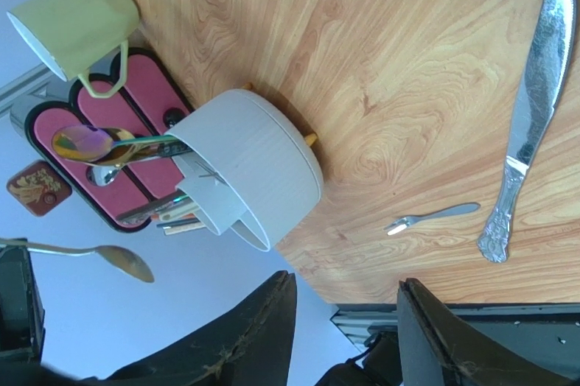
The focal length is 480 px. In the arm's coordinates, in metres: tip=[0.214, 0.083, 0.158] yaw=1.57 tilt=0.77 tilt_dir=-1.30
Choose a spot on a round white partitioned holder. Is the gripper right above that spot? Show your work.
Round white partitioned holder: at (253, 176)
Going straight down, the gripper lands at: (578, 39)
Gap right in the picture ~ -0.178 m
Gap up in the picture ~ -0.198 m
Picture right, in the arm's axes = (cos(yaw), sin(yaw)) = (cos(1.57), sin(1.57)) = (0.001, 1.000)
Picture up, in the arm's axes = (-sin(yaw), cos(yaw)) = (-1.000, 0.001)
Move = gap right * picture right + gap up * picture up = -0.178 * (0.001, 1.000) + (-0.198) * (-1.000, 0.001) = (0.198, -0.178) m
Target = tip + move = (0.214, 0.083) + (0.198, -0.178) = (0.412, -0.095) m
Length of the move = sqrt(0.198**2 + (-0.178)**2) = 0.266 m
Lined up (within 0.02 m)? 0.266 >= 0.02, so no
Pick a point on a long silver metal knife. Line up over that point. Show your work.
Long silver metal knife: at (550, 47)
Going straight down, the gripper lands at: (578, 39)
Gap right in the picture ~ -0.009 m
Gap up in the picture ~ -0.009 m
Picture right, in the arm's axes = (cos(yaw), sin(yaw)) = (cos(1.57), sin(1.57)) = (0.001, 1.000)
Picture up, in the arm's axes = (-sin(yaw), cos(yaw)) = (-1.000, 0.001)
Move = gap right * picture right + gap up * picture up = -0.009 * (0.001, 1.000) + (-0.009) * (-1.000, 0.001) = (0.009, -0.009) m
Target = tip + move = (0.214, 0.083) + (0.009, -0.009) = (0.223, 0.074) m
Length of the move = sqrt(0.009**2 + (-0.009)**2) = 0.013 m
Lined up before the move (within 0.02 m)? 0.013 < 0.02, so yes
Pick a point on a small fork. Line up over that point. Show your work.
Small fork: at (466, 208)
Going straight down, the gripper lands at: (578, 39)
Gap right in the picture ~ -0.020 m
Gap up in the picture ~ -0.168 m
Picture right, in the arm's axes = (cos(yaw), sin(yaw)) = (cos(1.57), sin(1.57)) = (0.001, 1.000)
Picture up, in the arm's axes = (-sin(yaw), cos(yaw)) = (-1.000, 0.001)
Move = gap right * picture right + gap up * picture up = -0.020 * (0.001, 1.000) + (-0.168) * (-1.000, 0.001) = (0.168, -0.020) m
Target = tip + move = (0.214, 0.083) + (0.168, -0.020) = (0.382, 0.063) m
Length of the move = sqrt(0.168**2 + (-0.020)**2) = 0.169 m
Lined up before the move (within 0.02 m)? 0.169 >= 0.02, so no
